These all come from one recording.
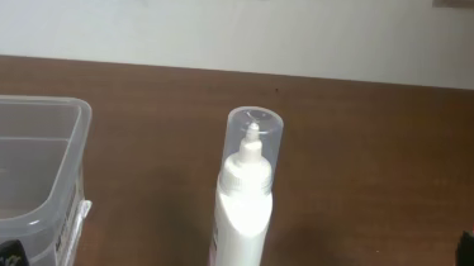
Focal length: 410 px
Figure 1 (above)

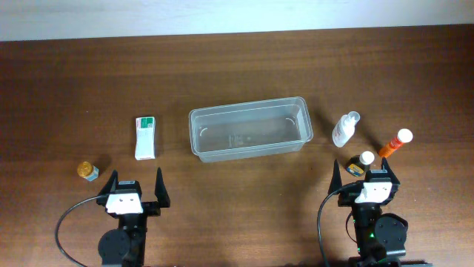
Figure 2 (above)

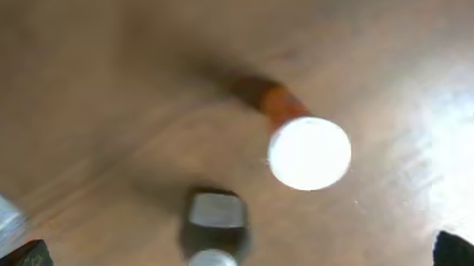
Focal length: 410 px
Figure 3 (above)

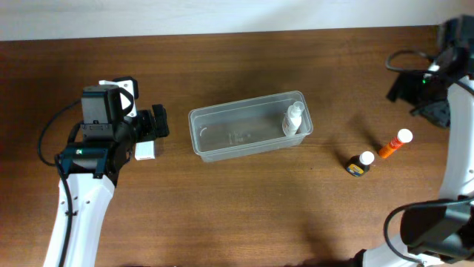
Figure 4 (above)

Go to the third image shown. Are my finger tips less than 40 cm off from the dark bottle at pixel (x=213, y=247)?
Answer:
yes
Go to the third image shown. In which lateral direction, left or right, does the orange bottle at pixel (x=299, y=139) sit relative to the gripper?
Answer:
I'd say right.
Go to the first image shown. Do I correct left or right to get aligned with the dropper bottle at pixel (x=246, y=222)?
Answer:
Pretty sure it's right.
